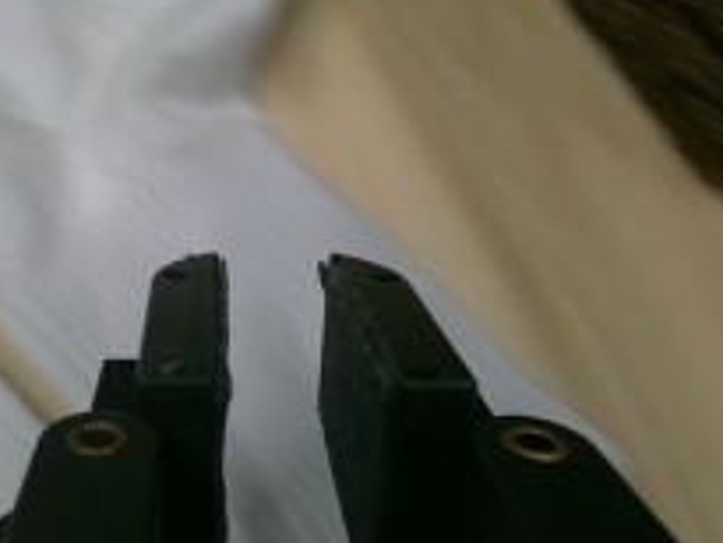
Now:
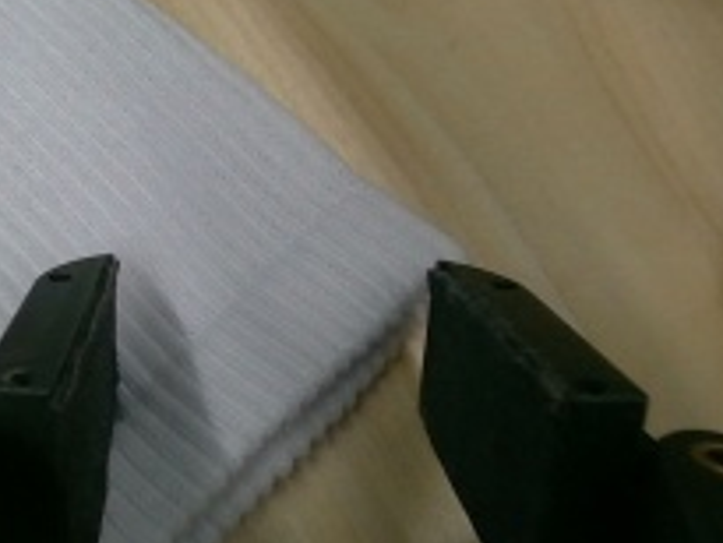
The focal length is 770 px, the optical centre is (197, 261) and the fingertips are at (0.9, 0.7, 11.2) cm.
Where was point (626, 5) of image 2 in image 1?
out of view
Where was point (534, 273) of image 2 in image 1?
[658, 467]
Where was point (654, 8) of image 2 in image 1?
out of view
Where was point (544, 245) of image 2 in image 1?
[670, 444]
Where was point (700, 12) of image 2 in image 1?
out of view
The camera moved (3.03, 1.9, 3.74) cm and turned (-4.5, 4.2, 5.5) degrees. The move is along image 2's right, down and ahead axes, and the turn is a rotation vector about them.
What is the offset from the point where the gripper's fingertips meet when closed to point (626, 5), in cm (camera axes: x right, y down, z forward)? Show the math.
In image 1: out of view, so can't triangulate
Depth by eye ≈ 13.5 cm
Right of the camera = (x - centre x) · depth / focal length = (626 - 197) · 13.5 / 770 = 7.5 cm
Down from the camera = (y - centre y) · depth / focal length = (5 - 261) · 13.5 / 770 = -4.5 cm
From the fingertips = (right, down, depth) - fingertips = (7.5, -4.5, 13.5) - (0.9, 0.7, 11.2) = (6.6, -5.2, 2.3) cm
Would closing now pinch that exact spot? no
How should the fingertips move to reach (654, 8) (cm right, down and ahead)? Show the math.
In image 1: out of view, so can't triangulate
Depth by eye ≈ 13.5 cm
Right of the camera = (x - centre x) · depth / focal length = (654 - 197) · 13.5 / 770 = 8.0 cm
Down from the camera = (y - centre y) · depth / focal length = (8 - 261) · 13.5 / 770 = -4.4 cm
From the fingertips = (right, down, depth) - fingertips = (8.0, -4.4, 13.5) - (0.9, 0.7, 11.2) = (7.1, -5.1, 2.3) cm
Would closing now pinch that exact spot? no
